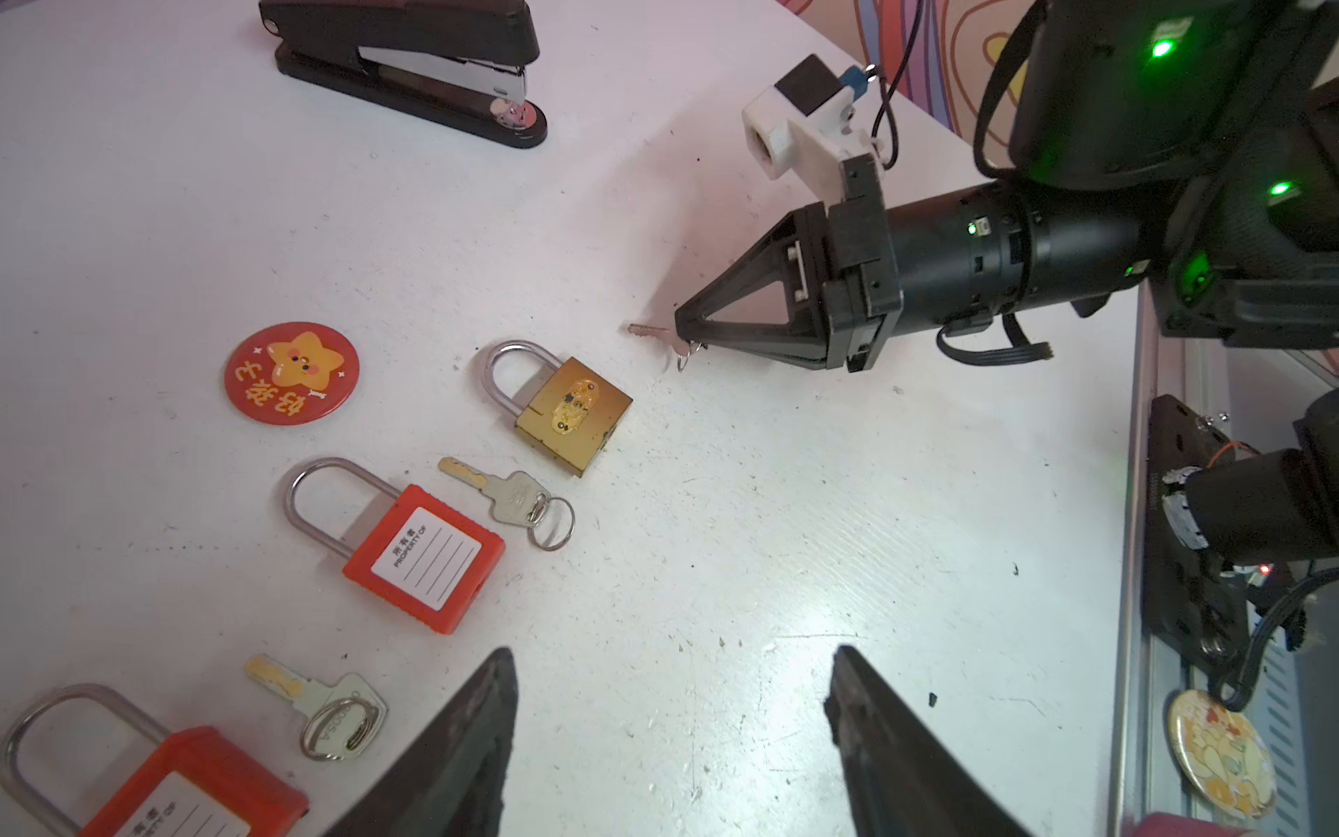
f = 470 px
Suppose the key at pixel (337, 734) is pushed on its left side, camera view. Does it slide toward the padlock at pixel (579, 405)?
Yes.

Moving sideways, through which edge could the key at pixel (337, 734) leave the frame after the shorter trip: right or left?
Left.

